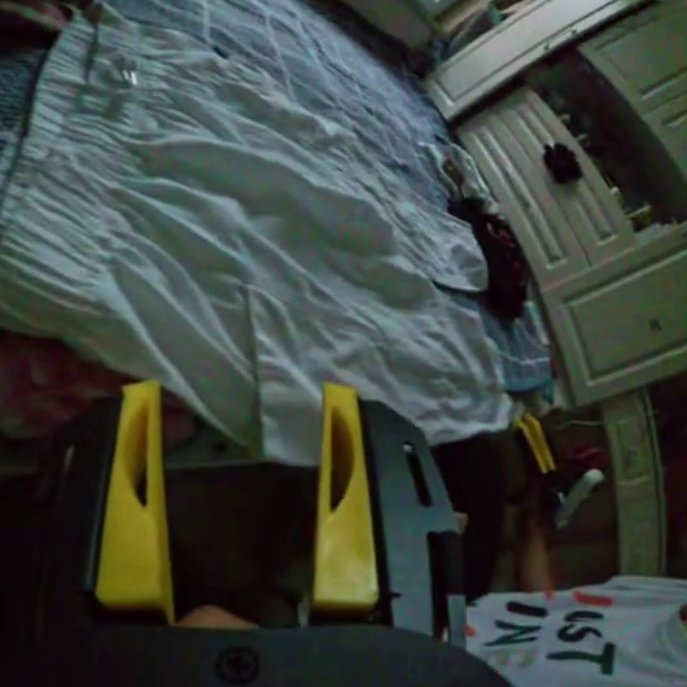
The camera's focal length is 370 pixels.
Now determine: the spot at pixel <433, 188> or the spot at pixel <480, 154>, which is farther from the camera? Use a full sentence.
Checking the spot at pixel <433, 188> against the spot at pixel <480, 154>, the farther from the camera turns out to be the spot at pixel <480, 154>.
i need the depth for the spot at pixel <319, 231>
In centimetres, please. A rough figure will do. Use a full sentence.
The spot at pixel <319, 231> appears at a camera distance of 40 centimetres.
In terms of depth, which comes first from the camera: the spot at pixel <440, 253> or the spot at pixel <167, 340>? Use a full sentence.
Between the spot at pixel <167, 340> and the spot at pixel <440, 253>, the nearer to the camera turns out to be the spot at pixel <167, 340>.
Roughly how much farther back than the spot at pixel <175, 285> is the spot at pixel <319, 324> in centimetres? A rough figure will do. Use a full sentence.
The depth of the spot at pixel <319, 324> exceeds that of the spot at pixel <175, 285> by 12 centimetres.
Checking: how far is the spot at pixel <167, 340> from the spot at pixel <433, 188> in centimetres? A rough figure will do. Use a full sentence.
The segment joining the spot at pixel <167, 340> and the spot at pixel <433, 188> has a length of 109 centimetres.
